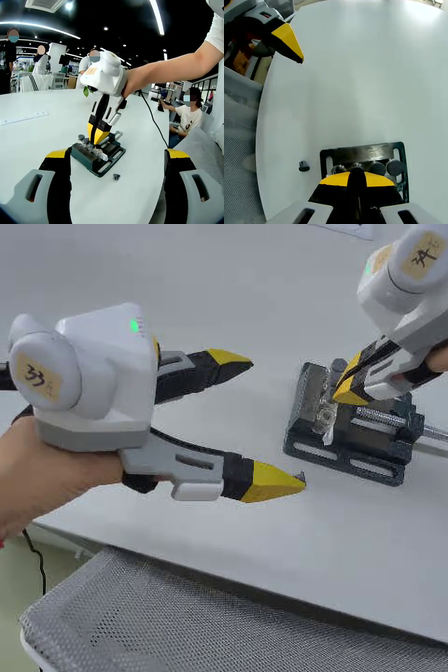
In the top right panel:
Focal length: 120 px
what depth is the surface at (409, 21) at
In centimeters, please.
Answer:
approximately 29.0 centimeters
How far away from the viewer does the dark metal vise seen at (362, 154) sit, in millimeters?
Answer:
approximately 146 millimeters
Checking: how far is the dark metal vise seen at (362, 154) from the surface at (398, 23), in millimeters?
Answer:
approximately 400 millimeters
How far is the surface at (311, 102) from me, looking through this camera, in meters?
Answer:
approximately 0.234 meters
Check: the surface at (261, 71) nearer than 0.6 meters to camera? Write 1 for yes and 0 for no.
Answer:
0
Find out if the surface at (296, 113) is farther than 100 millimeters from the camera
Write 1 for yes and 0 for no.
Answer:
1
